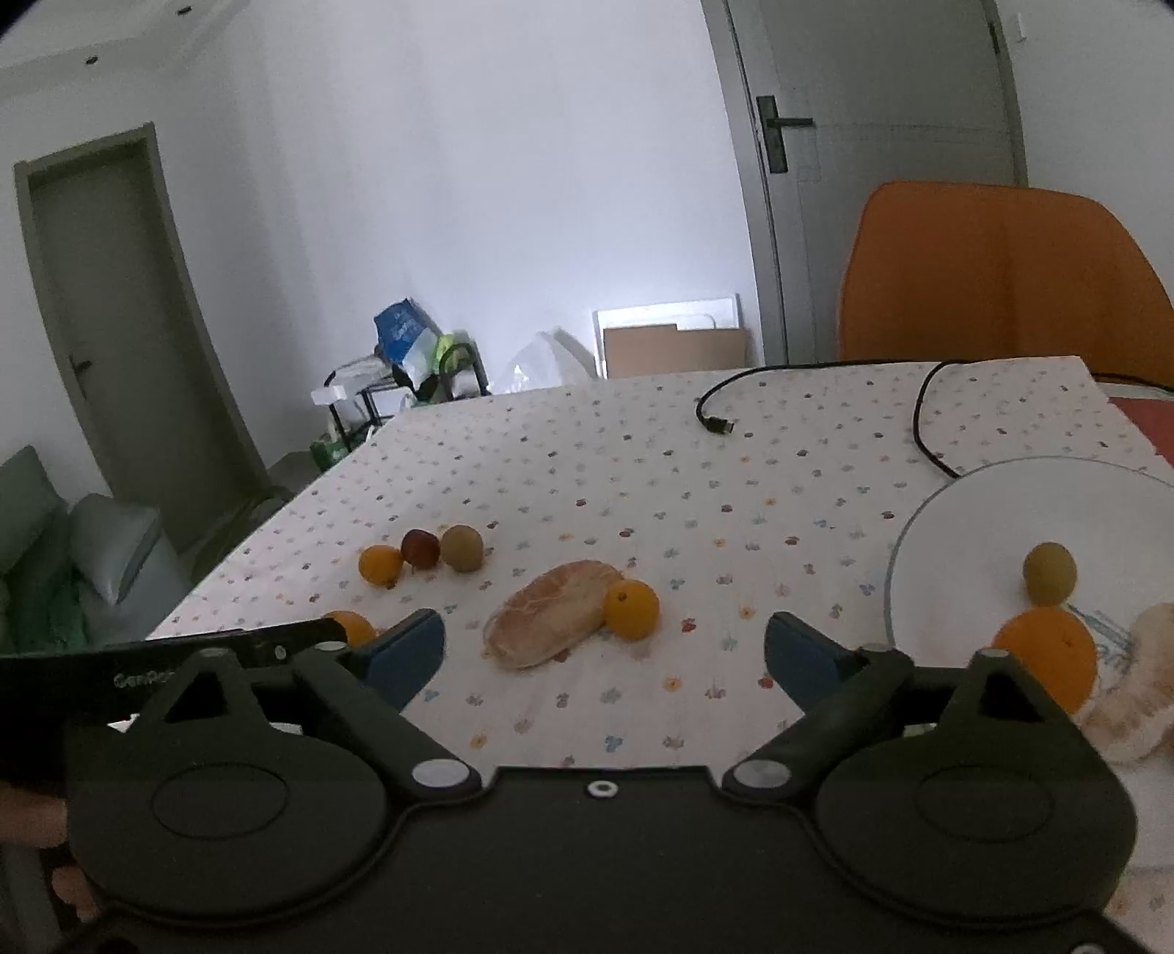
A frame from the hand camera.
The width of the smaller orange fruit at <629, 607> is 2.4 cm.
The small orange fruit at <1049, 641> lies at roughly 13.2 cm from the camera.
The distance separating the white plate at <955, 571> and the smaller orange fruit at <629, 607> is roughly 14.1 cm.
